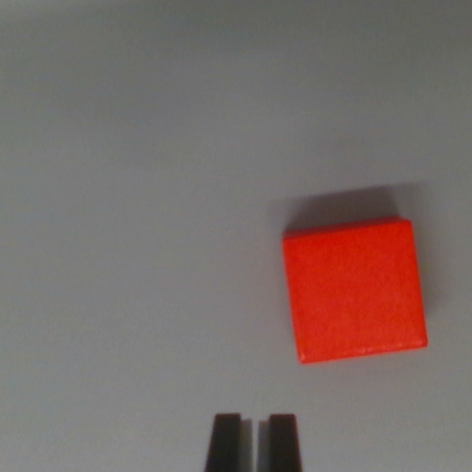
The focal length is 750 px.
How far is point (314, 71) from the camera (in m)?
0.277
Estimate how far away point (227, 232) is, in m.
0.278
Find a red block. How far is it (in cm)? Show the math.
Position in the image: (354, 288)
Edges: (346, 225), (363, 355)
Size in pixels = √((363 − 346)² + (355 − 225)²) = 131 px
Real size ≈ 4.5 cm
Depth = focal length × real size ÷ size in pixels = 750 × 4.5 ÷ 131 = 25.8 cm
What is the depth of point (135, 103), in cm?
27.7
